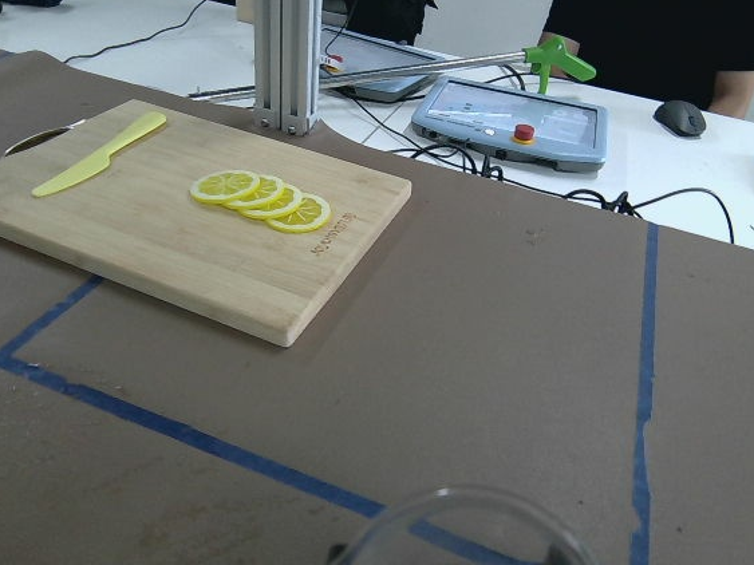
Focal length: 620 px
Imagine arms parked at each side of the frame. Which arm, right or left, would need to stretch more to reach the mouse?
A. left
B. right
A
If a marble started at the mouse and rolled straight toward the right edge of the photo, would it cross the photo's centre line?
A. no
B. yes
A
